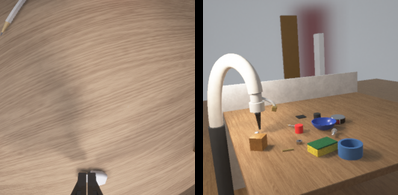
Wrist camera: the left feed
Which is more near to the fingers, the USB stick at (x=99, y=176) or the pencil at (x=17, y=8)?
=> the USB stick
